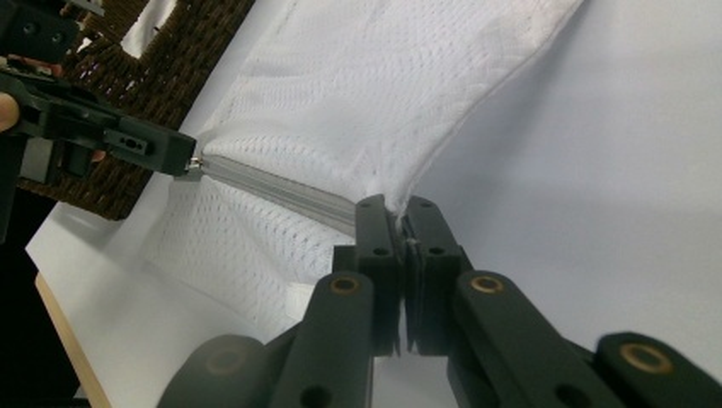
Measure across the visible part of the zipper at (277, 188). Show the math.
Real size ≈ 1.5 cm
Edge pixels: (272, 202), (282, 177)
Apparent size = sqrt((282 - 272)^2 + (202 - 177)^2) = 27 px
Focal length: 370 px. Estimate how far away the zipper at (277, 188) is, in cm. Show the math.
Distance from the camera = focal length * real size / apparent size = 370 * 1.5 / 27 = 20.6 cm
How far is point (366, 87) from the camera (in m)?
0.224
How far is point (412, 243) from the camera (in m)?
0.087
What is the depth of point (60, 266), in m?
0.420
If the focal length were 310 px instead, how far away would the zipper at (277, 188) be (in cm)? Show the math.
Distance from the camera = focal length * real size / apparent size = 310 * 1.5 / 27 = 17.2 cm
